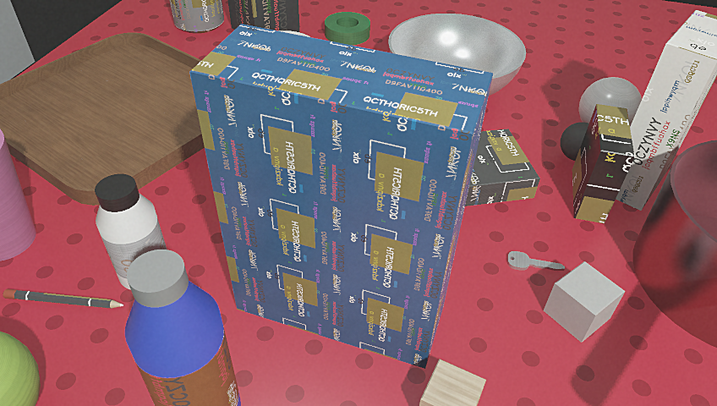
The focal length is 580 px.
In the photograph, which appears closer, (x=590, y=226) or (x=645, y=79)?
(x=590, y=226)

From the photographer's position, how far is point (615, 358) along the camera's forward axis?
46.1 cm

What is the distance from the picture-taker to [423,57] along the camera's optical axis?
2.523 ft

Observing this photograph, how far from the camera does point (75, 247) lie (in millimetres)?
530

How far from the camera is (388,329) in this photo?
0.43 metres

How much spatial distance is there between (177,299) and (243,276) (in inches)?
5.34

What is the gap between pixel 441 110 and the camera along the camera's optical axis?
0.31 m

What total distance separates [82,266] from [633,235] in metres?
0.52

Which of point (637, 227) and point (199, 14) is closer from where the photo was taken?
point (637, 227)

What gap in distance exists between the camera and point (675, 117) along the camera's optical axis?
0.51 metres

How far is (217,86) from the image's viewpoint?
0.33m

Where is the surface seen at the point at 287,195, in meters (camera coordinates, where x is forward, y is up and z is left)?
(0.370, 0.005, 0.046)

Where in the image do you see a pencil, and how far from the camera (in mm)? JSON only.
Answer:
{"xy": [60, 299], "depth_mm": 479}

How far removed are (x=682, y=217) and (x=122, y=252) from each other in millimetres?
443

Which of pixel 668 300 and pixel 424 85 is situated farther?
pixel 668 300

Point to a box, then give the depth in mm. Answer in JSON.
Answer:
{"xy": [670, 105], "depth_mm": 510}

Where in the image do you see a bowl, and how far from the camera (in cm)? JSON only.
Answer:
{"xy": [462, 44], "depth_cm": 77.5}

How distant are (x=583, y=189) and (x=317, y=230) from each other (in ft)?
0.98

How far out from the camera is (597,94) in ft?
2.10

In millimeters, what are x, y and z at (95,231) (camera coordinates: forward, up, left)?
(545, -27, 249)
